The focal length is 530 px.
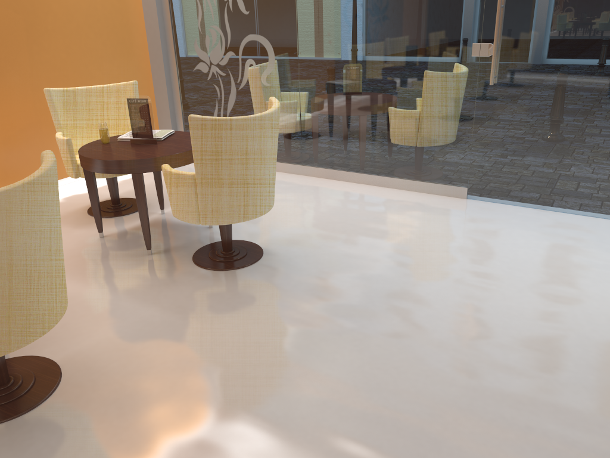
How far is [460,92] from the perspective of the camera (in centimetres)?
421

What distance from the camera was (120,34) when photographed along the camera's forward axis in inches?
210

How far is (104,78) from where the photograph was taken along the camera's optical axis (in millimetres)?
5266

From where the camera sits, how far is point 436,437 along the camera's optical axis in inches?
79.2

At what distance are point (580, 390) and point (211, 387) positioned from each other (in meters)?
1.57

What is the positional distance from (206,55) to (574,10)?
3.38 meters

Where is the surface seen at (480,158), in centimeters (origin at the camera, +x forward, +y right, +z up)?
(431, 143, 57)

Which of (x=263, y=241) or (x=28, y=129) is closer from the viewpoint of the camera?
(x=263, y=241)

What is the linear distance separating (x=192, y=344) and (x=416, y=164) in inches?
108

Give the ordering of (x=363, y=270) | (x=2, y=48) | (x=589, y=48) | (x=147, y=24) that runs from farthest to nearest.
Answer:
1. (x=147, y=24)
2. (x=2, y=48)
3. (x=589, y=48)
4. (x=363, y=270)

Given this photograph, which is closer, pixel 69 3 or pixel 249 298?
pixel 249 298

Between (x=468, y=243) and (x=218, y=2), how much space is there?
3355mm

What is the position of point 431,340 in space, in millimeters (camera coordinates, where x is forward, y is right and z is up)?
(2600, 623, -547)

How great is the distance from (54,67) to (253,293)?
319 centimetres

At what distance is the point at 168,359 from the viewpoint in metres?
2.52

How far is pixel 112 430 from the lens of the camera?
6.89ft

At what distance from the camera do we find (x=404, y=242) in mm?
3692

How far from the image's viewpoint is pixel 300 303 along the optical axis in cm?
297

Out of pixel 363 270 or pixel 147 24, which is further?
pixel 147 24

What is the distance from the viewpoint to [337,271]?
3319 mm

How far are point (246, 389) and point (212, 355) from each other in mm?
319

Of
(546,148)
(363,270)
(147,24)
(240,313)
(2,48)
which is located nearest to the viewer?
(240,313)

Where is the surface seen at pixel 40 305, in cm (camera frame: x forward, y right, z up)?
(206, -103, -30)
